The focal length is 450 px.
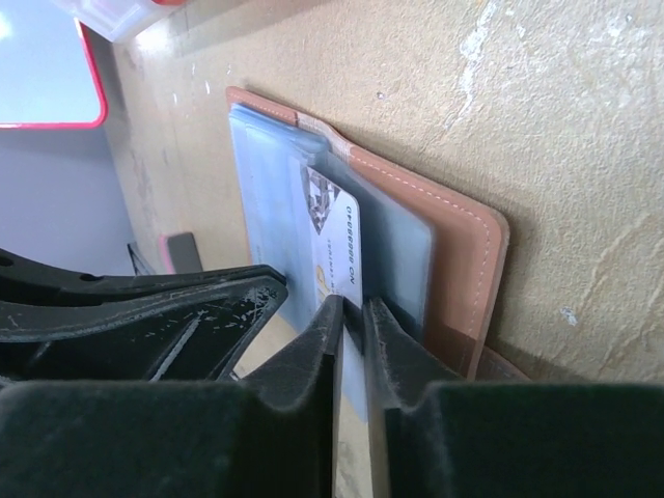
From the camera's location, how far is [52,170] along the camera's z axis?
0.68m

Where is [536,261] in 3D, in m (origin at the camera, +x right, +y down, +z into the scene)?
(0.047, 0.003, 0.101)

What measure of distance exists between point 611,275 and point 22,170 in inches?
30.35

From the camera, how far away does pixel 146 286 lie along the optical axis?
193mm

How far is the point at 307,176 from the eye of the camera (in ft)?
0.48

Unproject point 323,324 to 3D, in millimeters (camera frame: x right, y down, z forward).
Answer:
(-2, 19, 113)

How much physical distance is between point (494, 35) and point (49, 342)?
0.559 ft

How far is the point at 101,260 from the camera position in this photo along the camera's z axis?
751 mm

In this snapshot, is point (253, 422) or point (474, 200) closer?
point (253, 422)

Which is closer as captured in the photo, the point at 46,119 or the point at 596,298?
the point at 596,298

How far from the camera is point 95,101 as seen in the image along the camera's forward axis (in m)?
0.46

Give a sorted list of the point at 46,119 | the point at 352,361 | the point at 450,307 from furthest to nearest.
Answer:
the point at 46,119 > the point at 352,361 > the point at 450,307

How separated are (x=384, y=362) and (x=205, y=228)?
27.6 cm

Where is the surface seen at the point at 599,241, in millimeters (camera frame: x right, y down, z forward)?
(54, -2, 87)

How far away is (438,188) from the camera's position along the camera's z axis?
0.12 m

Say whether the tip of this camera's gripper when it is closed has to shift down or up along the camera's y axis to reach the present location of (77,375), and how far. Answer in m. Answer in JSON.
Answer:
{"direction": "down", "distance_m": 0.029}

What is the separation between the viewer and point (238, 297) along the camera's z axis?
18.7 centimetres

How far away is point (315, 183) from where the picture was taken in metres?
0.14

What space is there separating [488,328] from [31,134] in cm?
73.6

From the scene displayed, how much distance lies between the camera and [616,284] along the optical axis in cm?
8.6

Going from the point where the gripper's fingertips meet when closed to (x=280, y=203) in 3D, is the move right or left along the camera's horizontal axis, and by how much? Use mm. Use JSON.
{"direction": "left", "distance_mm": 27}

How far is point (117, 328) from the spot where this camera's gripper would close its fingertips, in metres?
0.09

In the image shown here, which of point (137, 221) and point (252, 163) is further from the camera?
point (137, 221)

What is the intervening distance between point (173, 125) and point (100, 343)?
0.685 feet

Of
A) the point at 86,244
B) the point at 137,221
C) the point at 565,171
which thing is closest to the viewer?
the point at 565,171

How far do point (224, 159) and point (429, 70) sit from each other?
0.17 m

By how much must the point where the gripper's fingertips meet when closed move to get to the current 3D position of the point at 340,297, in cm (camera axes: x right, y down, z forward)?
(-0.4, -0.3, -1.0)
